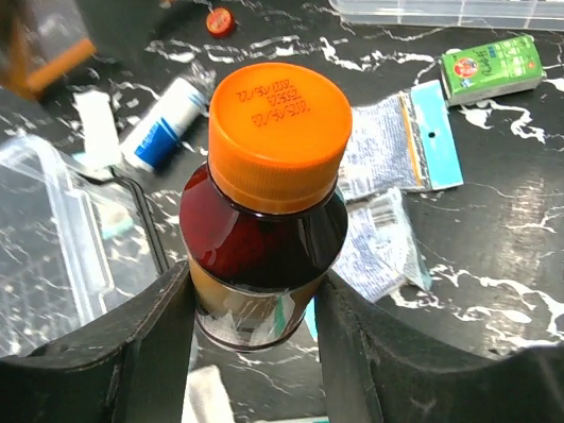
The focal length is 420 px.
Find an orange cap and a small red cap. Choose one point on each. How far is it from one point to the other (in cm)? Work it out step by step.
Orange cap: pixel (279, 132), depth ≈ 7.7 cm
Small red cap: pixel (217, 19), depth ≈ 38.1 cm
Offset across the image ≈ 17.5 cm
Depth offset = 38.1 - 7.7 = 30.4 cm
Total distance = √(offset across the image² + depth offset²) = √(17.5² + 30.4²) = 35.1 cm
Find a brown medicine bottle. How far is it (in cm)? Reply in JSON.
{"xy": [266, 242], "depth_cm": 9.2}
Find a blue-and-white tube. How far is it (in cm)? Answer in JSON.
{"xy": [167, 123], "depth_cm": 34.6}
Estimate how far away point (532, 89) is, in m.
0.289
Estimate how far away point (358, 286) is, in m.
0.277
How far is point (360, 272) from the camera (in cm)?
28.0
